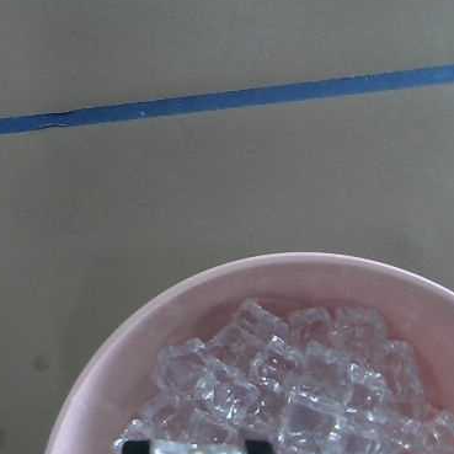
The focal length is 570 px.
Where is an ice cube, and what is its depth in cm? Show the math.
Pixel: (310, 325)
Endpoints: (290, 331), (332, 324)
Apparent size = √((332 - 290)² + (331 - 324)²) = 43 px
Actual size ≈ 1.9 cm
Depth = focal length × actual size / apparent size = 570 × 1.9 / 43 = 25.2 cm
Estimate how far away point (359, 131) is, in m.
0.319
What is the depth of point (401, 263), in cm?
30.3
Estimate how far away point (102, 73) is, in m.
0.344
